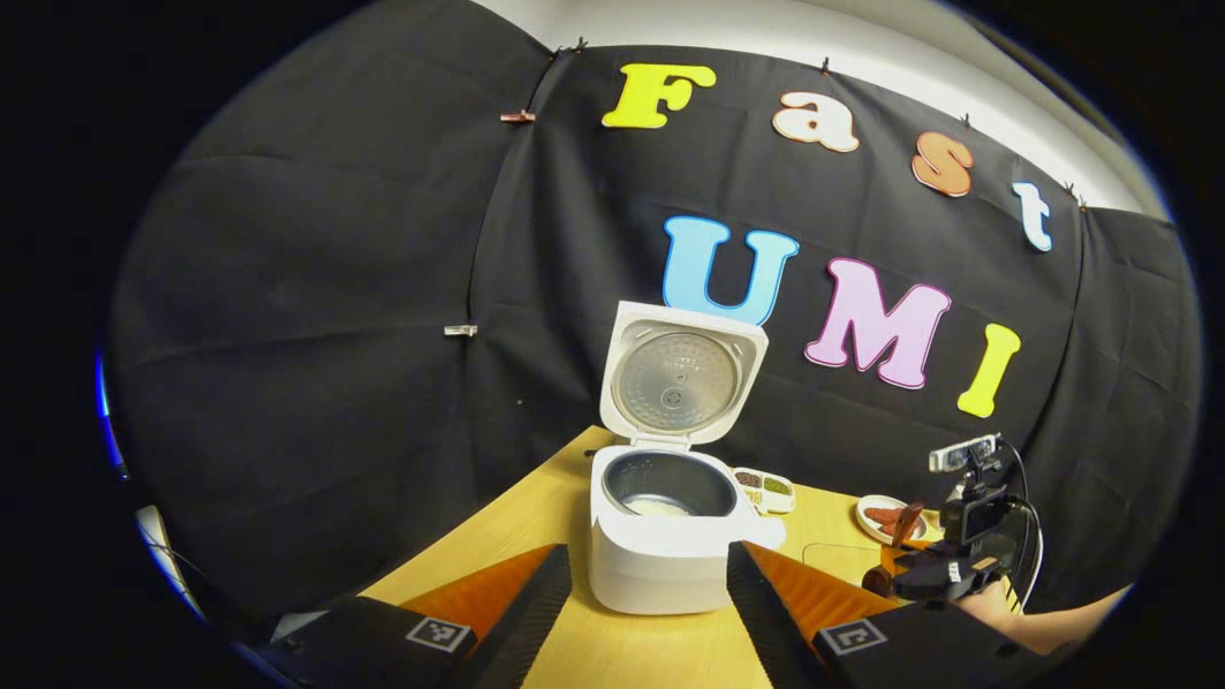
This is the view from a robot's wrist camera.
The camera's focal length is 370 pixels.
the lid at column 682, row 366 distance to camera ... 57 cm
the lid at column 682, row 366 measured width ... 24 cm
